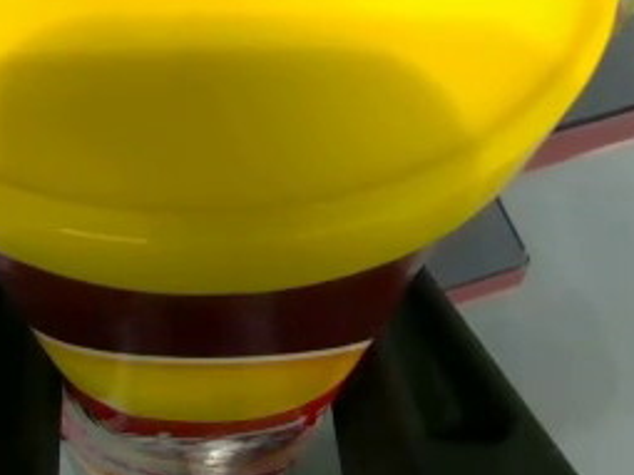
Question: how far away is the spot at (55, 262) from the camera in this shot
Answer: 5.1 centimeters

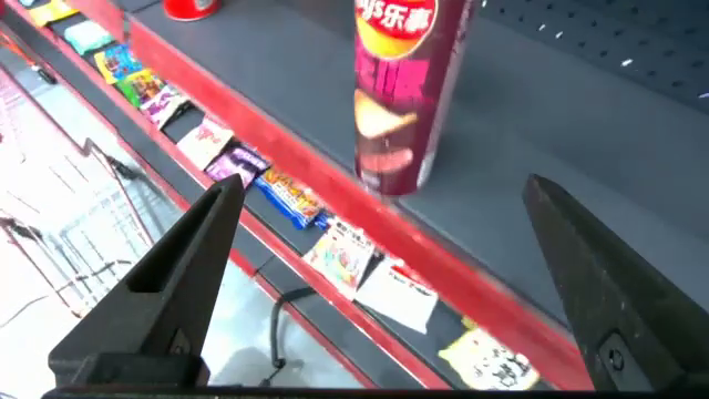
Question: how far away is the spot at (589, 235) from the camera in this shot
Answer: 9.4 centimeters

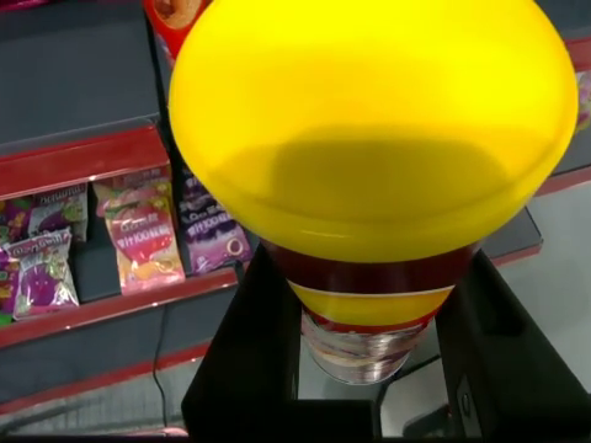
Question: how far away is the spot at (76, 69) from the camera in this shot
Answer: 40.3 centimeters

